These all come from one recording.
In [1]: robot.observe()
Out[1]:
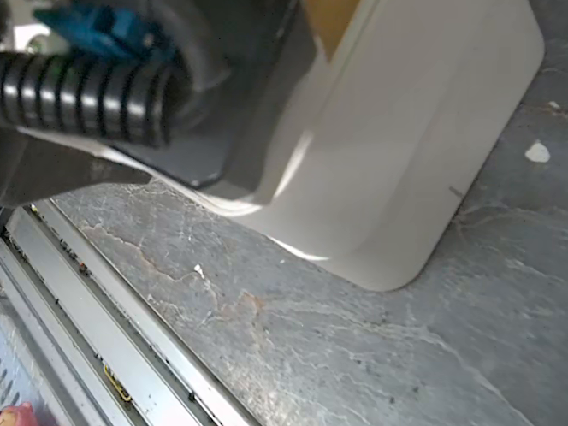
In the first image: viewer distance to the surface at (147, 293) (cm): 32.5
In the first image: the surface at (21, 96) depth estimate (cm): 8.3
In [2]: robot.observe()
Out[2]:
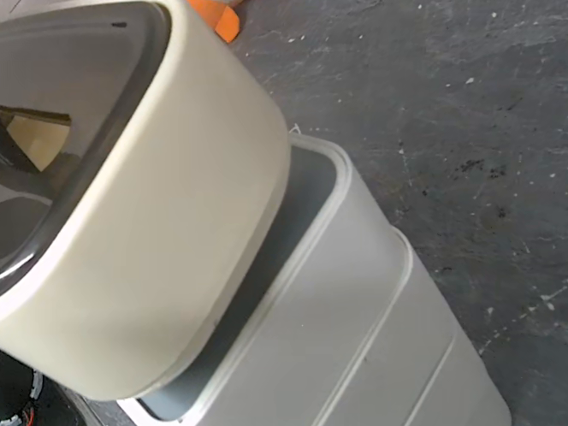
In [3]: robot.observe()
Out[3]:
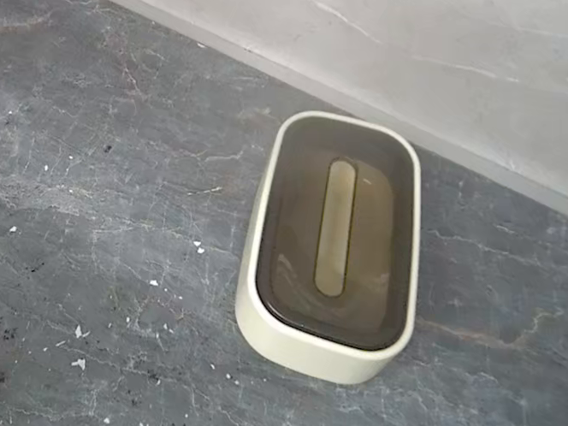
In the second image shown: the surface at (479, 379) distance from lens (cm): 35.0
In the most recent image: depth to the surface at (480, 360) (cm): 53.4
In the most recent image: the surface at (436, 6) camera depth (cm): 55.9
